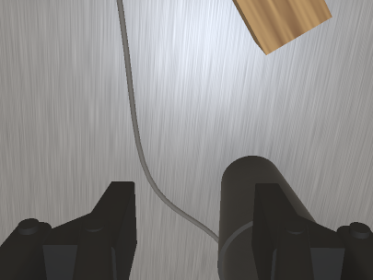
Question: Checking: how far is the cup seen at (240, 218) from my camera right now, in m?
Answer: 0.261 m

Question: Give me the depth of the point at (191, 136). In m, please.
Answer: 0.341 m

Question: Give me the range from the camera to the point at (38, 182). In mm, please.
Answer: 358 mm

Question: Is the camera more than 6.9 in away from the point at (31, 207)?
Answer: Yes

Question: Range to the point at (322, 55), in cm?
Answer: 31.5 cm

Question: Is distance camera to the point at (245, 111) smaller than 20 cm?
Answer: No

